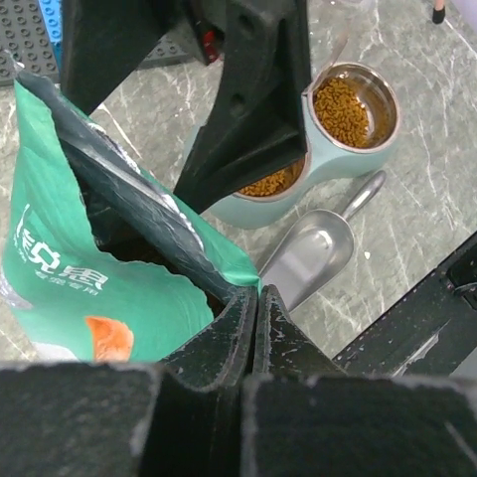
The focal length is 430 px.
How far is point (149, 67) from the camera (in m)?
0.546
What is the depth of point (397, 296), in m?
0.571
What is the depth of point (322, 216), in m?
0.538
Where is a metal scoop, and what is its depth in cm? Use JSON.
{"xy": [314, 250], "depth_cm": 55.1}
